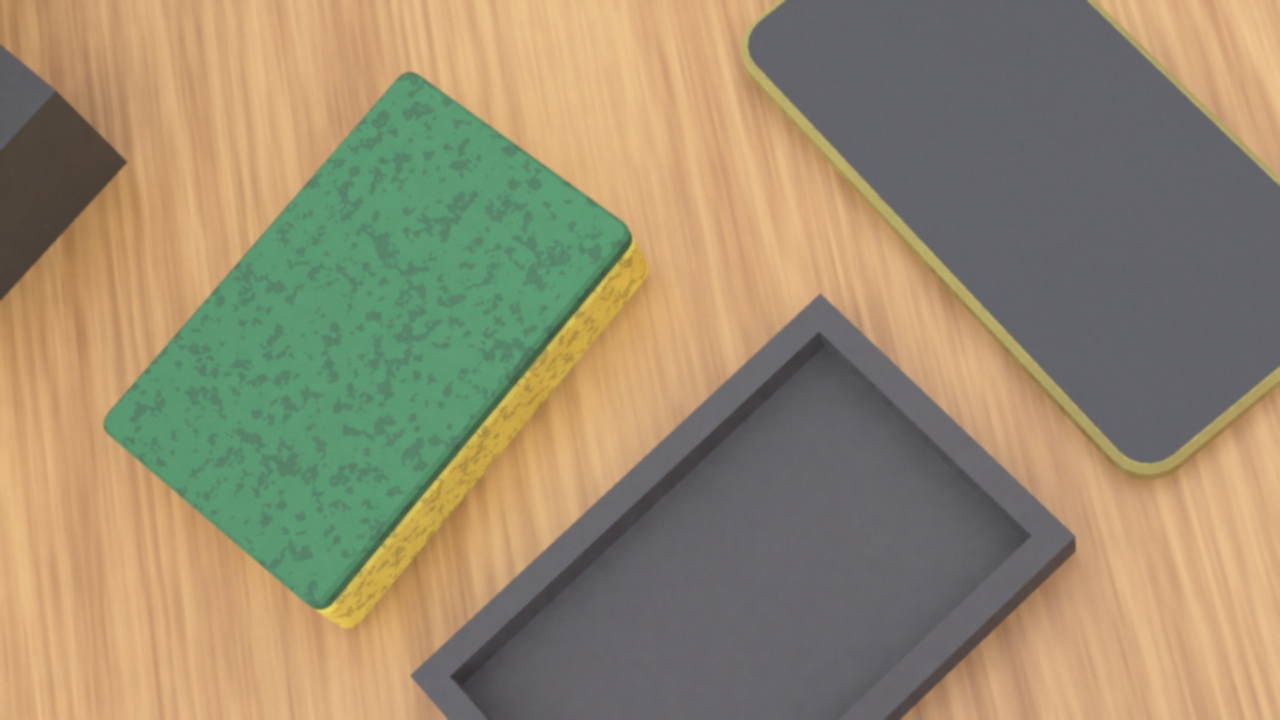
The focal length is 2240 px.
From this vantage point, how far off is the sponge @ x=378, y=347 in cm?
Answer: Its depth is about 51.6 cm.
Range to the tray @ x=767, y=559 in cm?
Answer: 50.6 cm.
what depth is pixel x=283, y=427 at
Measure in cm.
Answer: Around 51.4 cm.
